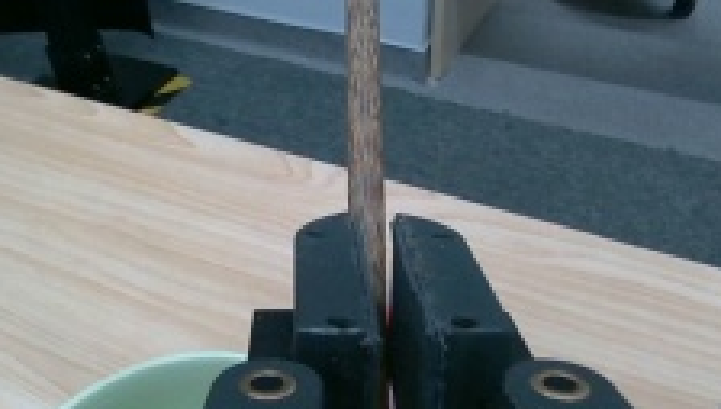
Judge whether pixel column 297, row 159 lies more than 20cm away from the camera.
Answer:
Yes.
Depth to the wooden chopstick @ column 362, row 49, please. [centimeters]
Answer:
Around 13.5cm.
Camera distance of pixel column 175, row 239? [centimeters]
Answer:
Around 37.5cm.
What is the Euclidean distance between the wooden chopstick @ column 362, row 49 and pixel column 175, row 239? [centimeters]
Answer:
Around 26.5cm.
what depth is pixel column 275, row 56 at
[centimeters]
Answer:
Around 169.4cm.
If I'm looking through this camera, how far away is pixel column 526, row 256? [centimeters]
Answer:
Around 36.2cm.
